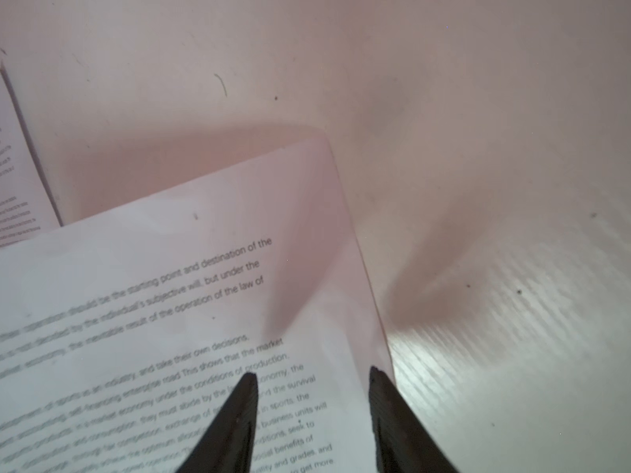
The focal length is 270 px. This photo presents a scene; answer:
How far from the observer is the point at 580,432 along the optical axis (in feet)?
0.287

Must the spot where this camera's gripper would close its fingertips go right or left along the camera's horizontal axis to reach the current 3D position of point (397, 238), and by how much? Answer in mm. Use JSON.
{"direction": "right", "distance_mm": 32}

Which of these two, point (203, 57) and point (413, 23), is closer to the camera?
point (413, 23)

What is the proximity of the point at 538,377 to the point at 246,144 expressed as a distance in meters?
0.130

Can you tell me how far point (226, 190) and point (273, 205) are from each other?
0.024 meters

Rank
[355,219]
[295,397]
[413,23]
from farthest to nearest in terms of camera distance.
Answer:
[295,397] → [355,219] → [413,23]

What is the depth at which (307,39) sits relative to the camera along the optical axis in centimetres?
9.0

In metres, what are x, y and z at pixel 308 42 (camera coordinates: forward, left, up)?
(0.090, 0.003, 0.062)

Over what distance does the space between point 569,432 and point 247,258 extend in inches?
5.11

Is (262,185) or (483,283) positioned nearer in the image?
(483,283)

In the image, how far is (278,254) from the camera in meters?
0.117

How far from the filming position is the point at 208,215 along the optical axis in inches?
4.82

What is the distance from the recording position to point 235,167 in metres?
0.113

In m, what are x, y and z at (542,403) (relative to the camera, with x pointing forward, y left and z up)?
(0.090, -0.075, -0.052)

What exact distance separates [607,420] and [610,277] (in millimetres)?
44

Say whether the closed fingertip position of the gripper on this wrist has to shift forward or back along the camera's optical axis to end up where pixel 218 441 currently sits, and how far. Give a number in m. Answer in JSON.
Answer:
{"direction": "back", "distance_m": 0.031}

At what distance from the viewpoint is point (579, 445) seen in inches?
3.49

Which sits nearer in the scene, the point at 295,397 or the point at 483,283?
the point at 483,283

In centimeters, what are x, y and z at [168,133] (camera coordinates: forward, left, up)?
(12.1, 6.8, 4.5)

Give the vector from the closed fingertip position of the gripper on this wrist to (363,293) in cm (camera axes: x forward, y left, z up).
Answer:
(1.2, -2.2, 2.9)

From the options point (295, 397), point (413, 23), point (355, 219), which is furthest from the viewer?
point (295, 397)

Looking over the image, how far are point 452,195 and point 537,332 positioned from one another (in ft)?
0.158

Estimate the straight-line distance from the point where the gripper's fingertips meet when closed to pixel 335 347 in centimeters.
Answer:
2.7

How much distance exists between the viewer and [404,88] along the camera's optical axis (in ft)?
0.271

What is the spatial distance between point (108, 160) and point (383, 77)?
0.143m

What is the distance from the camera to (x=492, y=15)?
71 millimetres

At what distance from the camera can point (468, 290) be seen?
0.090m
